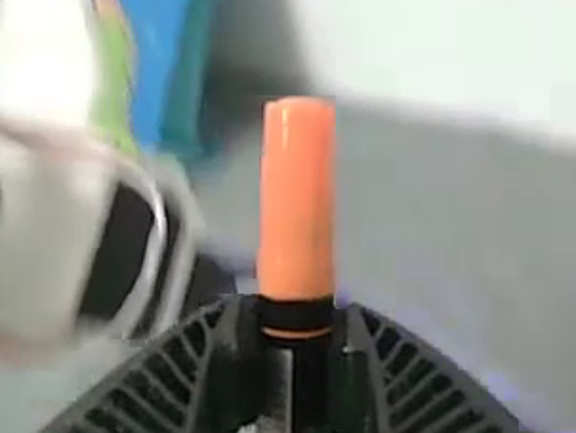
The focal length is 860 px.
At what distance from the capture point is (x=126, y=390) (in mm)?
103

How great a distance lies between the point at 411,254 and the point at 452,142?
0.111 m

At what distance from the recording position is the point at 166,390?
0.105 meters

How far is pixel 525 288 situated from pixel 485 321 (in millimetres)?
31

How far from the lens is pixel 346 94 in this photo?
67.4 centimetres

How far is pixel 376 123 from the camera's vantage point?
63.3 cm

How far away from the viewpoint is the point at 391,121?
0.630 meters

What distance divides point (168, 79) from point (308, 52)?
0.131 meters

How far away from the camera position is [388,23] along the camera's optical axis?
60.1 centimetres

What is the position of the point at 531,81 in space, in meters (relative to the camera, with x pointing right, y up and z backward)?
(0.160, 0.089, -0.553)

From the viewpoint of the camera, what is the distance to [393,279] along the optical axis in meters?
0.508

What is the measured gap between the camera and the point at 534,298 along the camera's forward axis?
1.539ft

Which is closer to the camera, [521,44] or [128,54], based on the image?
[521,44]

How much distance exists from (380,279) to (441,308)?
45 mm

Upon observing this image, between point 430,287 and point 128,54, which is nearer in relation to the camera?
point 430,287

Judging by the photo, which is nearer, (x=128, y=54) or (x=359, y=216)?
(x=359, y=216)

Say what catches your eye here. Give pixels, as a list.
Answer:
- smooth orange marker (294, 197)

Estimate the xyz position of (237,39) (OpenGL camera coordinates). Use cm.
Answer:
(-4.2, 14.8, -71.6)
